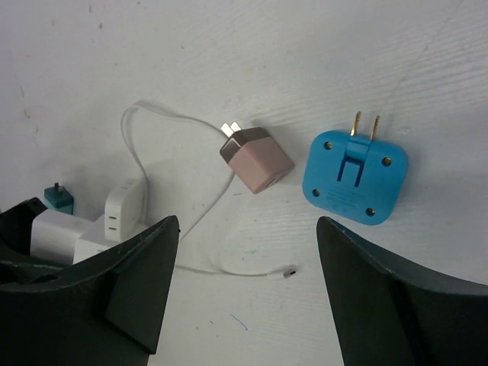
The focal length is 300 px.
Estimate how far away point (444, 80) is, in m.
0.174
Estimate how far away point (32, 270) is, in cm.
30.0
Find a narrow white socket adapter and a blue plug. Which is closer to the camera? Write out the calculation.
Narrow white socket adapter: pixel (124, 205), depth: about 29.9 cm
Blue plug: pixel (354, 171), depth: about 19.9 cm
Comparison: 19.9 < 29.9
Answer: blue plug
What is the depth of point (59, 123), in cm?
44.1
